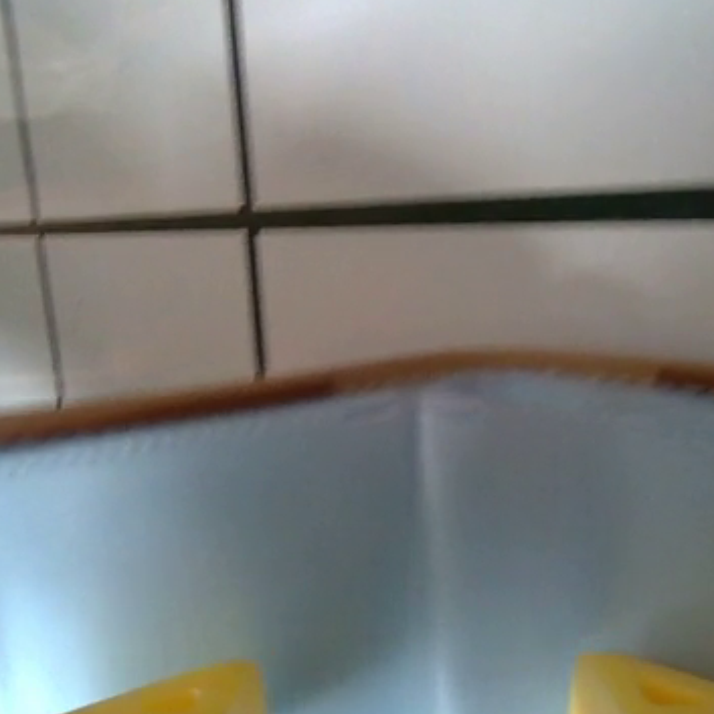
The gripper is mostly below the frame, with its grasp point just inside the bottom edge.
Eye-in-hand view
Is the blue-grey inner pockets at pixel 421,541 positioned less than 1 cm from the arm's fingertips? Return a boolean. False
